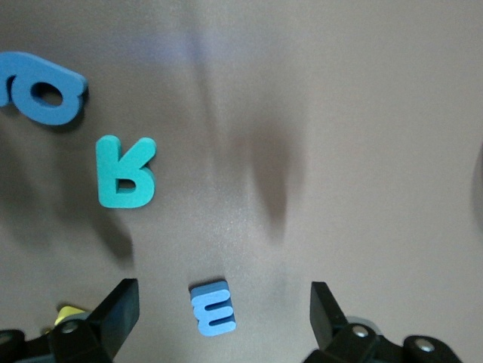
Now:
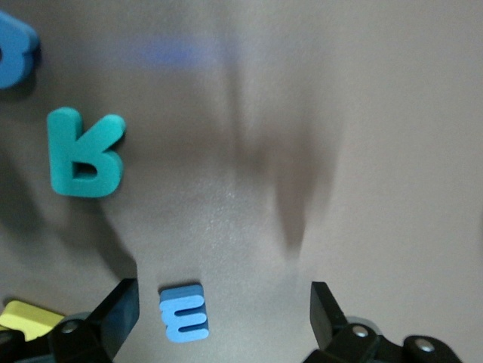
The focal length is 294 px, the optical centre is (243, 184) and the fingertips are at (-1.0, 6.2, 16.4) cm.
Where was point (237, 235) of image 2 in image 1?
[254, 233]
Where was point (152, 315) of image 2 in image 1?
[185, 311]
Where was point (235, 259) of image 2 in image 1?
[254, 254]
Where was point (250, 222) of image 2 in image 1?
[265, 220]
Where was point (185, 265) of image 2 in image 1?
[211, 263]
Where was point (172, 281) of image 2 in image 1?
[200, 279]
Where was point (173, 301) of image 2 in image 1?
[202, 296]
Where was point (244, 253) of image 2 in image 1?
[261, 249]
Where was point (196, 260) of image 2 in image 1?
[220, 258]
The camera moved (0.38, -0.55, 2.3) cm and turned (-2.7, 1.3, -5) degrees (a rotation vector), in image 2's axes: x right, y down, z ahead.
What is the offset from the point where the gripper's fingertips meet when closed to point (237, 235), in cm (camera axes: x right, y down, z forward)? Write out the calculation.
Match in image 1: (254, 233)
Lens distortion: small
Corrected for the turn = (254, 233) rotated by (2.7, -1.3, 5) degrees = (244, 219)
Parallax in y = 219 - 235 = -16 px
Pixels from centre = 219 - 184 = 35 px
Depth = (focal length * move down - pixels from centre * move ahead) / parallax = (294 * (-0.55) - 35 * 2.3) / (-16) = (-161.7 - 80.5) / (-16) = -242.2 / (-16) = 15.1 cm
Right of the camera = (x - centre x) * depth / focal length = (237 - 243) * 15.1 / 294 = -0.3 cm
Down from the camera = (y - centre y) * depth / focal length = (235 - 184) * 15.1 / 294 = 2.6 cm
Offset = (right, down, depth) - fingertips = (-0.3, 2.6, 15.1) - (-1.0, 6.2, 16.4) = (0.7, -3.6, -1.3) cm
Between the fingers? no
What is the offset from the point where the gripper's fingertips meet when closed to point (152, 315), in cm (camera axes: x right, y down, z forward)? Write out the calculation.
Match in image 1: (185, 311)
Lens distortion: small
Corrected for the turn = (185, 311) rotated by (2.7, -1.3, 5) degrees = (169, 290)
Parallax in y = 290 - 315 = -25 px
Pixels from centre = 290 - 184 = 106 px
Depth = (focal length * move down - pixels from centre * move ahead) / parallax = (294 * (-0.55) - 106 * 2.3) / (-25) = (-161.7 - 243.8) / (-25) = -405.5 / (-25) = 16.2 cm
Right of the camera = (x - centre x) * depth / focal length = (152 - 243) * 16.2 / 294 = -5.0 cm
Down from the camera = (y - centre y) * depth / focal length = (315 - 184) * 16.2 / 294 = 7.2 cm
Offset = (right, down, depth) - fingertips = (-5.0, 7.2, 16.2) - (-1.0, 6.2, 16.4) = (-4.0, 1.0, -0.2) cm
Between the fingers? maybe
